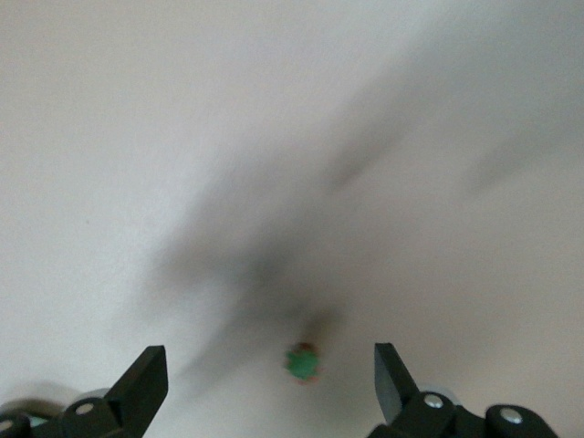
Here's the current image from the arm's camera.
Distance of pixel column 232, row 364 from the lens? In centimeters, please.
33.7 cm
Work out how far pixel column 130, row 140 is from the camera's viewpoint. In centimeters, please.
26.1 cm
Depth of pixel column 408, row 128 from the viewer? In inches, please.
8.9 in
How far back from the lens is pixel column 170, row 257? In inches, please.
11.7 in
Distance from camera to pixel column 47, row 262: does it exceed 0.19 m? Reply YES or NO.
YES
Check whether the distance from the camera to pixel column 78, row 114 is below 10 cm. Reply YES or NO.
NO
